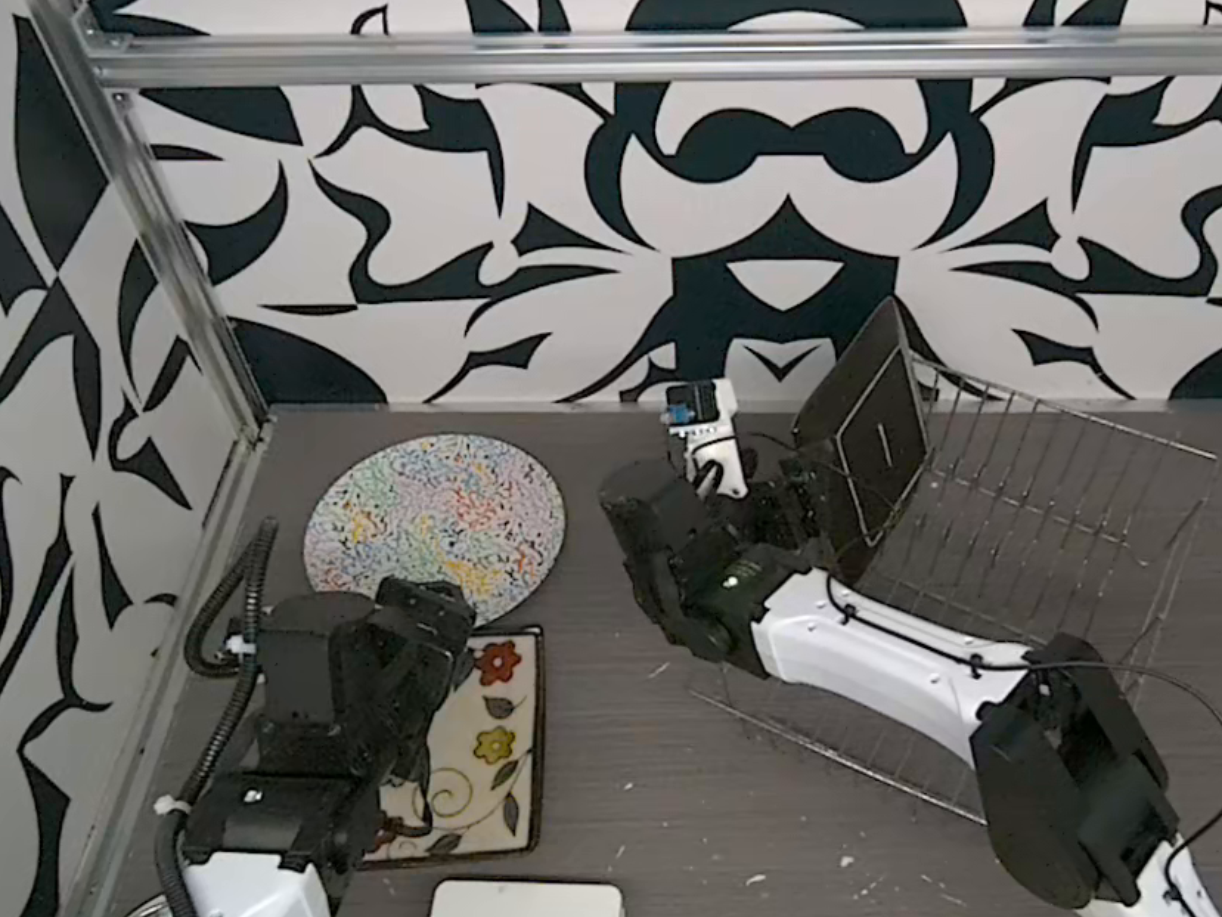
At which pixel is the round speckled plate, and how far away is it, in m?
(484, 516), 1.138 m
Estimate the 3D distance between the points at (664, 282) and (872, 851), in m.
0.61
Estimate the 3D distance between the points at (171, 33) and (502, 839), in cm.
74.1
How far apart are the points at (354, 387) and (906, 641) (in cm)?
82.1
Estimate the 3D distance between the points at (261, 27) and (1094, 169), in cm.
76.4
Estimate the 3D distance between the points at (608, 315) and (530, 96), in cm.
24.8
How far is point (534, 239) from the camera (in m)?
1.12
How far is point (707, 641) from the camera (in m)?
0.74
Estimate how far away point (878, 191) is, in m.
1.09
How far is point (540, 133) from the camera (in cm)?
103.5
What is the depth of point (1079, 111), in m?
1.03
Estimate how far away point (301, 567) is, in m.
1.09
